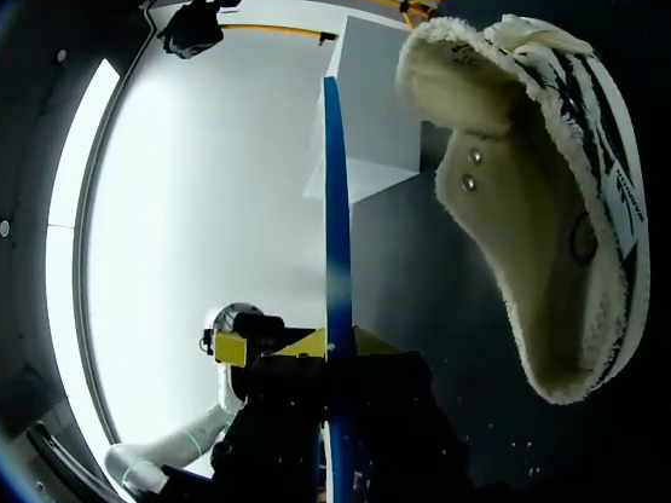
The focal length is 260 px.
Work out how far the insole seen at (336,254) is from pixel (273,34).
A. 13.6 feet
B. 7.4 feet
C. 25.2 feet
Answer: B
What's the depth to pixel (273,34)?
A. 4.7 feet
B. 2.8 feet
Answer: A
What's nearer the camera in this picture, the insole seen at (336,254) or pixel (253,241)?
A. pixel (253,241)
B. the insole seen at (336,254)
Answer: B
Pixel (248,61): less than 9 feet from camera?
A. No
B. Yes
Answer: B
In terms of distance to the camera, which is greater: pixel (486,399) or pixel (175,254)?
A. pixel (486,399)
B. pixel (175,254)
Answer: B
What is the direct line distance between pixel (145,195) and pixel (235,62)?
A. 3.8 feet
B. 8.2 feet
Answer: A
